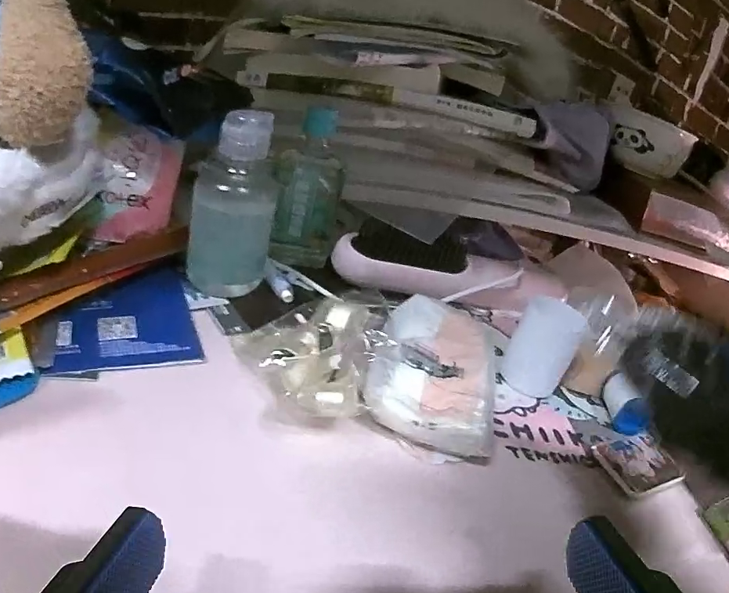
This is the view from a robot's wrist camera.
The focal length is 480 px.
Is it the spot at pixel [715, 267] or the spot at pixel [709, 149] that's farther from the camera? The spot at pixel [709, 149] lies farther out.
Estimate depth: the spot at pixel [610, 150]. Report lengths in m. 0.430 m.
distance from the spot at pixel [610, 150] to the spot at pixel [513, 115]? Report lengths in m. It comes to 0.133 m.
